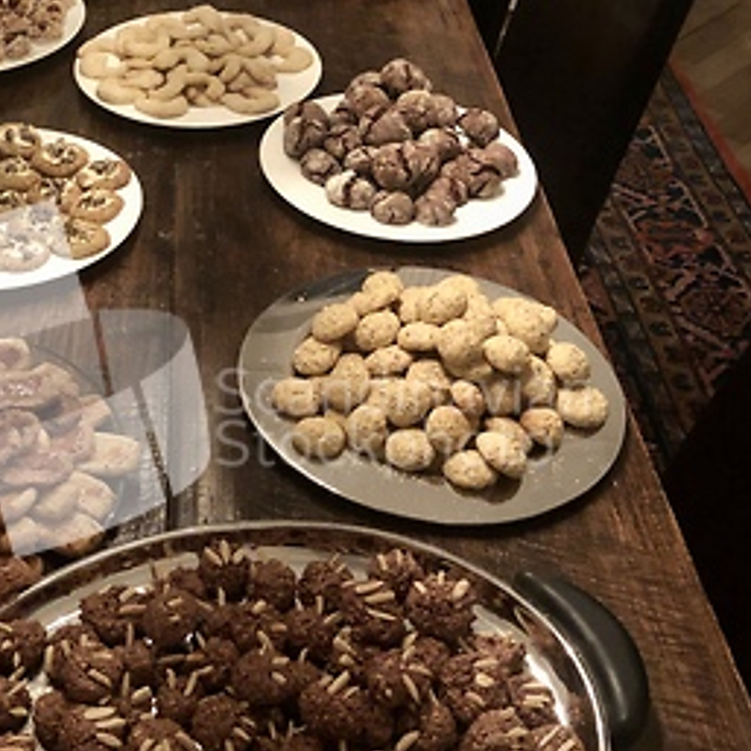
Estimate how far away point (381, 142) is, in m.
1.323
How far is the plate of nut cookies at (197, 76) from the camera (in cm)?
150.2
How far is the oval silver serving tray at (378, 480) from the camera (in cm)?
98.6
